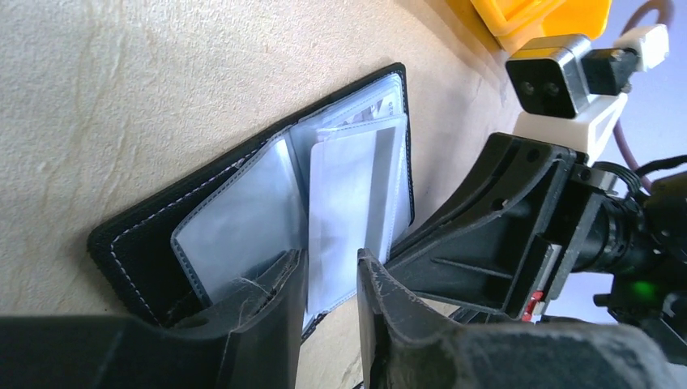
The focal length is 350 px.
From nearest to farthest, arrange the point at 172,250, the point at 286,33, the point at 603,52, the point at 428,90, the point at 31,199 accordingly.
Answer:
the point at 31,199
the point at 172,250
the point at 286,33
the point at 603,52
the point at 428,90

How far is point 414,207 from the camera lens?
0.810ft

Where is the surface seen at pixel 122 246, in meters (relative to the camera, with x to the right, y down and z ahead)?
(-0.061, 0.013, 0.093)

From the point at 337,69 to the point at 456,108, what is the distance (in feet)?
0.493

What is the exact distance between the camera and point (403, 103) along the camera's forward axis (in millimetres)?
188

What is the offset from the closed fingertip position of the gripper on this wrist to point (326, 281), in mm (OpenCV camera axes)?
(-3, 14, 13)

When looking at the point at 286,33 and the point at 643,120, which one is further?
the point at 643,120

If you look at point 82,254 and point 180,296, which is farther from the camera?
point 180,296

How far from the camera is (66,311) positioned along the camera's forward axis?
3.50 inches

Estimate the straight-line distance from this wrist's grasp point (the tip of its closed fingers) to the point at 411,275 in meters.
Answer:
0.065

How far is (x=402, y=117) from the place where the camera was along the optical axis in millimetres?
161

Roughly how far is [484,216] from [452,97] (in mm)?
112

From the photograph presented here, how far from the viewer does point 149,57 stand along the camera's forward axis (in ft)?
0.302

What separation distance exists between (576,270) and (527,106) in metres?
0.110

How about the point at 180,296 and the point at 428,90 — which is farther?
the point at 428,90

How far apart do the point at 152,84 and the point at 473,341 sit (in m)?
0.100

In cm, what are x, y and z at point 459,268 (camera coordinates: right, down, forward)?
(6.4, 4.1, 20.0)

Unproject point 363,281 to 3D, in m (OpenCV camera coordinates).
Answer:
(0.004, 0.026, 0.106)

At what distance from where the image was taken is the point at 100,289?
0.094 metres

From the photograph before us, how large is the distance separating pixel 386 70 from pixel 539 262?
13.2 centimetres

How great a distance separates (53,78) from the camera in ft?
0.254

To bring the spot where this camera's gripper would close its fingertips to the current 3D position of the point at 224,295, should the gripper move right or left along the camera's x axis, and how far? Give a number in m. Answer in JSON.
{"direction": "left", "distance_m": 0.036}

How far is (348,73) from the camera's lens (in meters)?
0.159

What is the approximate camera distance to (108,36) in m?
0.084

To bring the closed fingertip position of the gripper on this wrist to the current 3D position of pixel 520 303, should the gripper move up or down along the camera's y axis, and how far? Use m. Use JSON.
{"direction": "down", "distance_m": 0.034}

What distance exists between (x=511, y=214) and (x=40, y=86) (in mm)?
201

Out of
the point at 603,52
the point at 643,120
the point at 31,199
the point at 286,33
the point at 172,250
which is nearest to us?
the point at 31,199
